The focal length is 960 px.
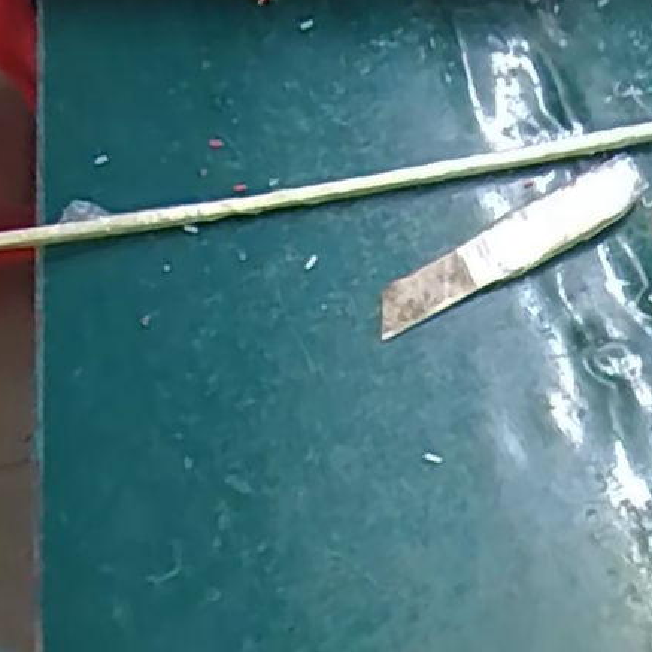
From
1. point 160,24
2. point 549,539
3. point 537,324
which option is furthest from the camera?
point 160,24

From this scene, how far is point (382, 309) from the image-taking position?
0.319 m

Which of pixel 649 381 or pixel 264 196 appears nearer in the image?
pixel 649 381

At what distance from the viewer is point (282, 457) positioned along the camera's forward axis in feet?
0.970

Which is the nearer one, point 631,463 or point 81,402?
point 631,463

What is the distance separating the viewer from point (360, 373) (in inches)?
12.22

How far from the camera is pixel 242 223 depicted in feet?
1.134

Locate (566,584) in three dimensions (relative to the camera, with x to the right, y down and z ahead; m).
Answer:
(0.067, 0.072, 0.269)

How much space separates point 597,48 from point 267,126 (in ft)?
0.438

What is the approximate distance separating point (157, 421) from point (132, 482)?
0.069ft

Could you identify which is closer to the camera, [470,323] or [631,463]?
[631,463]

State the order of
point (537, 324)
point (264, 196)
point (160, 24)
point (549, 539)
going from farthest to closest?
point (160, 24)
point (264, 196)
point (537, 324)
point (549, 539)

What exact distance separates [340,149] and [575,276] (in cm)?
9.9

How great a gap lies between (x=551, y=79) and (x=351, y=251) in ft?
0.354

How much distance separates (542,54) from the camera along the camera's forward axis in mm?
370

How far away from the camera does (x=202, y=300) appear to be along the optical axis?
0.331 meters

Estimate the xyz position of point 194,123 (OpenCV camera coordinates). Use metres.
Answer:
(-0.051, -0.078, 0.373)

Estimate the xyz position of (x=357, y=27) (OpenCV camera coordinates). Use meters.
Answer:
(0.013, -0.121, 0.387)

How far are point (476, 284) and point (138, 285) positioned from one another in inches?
4.58

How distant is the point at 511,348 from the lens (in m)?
0.309

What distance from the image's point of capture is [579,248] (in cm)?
32.4

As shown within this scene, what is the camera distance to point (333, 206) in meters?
0.344

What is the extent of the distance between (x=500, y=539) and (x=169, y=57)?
232mm
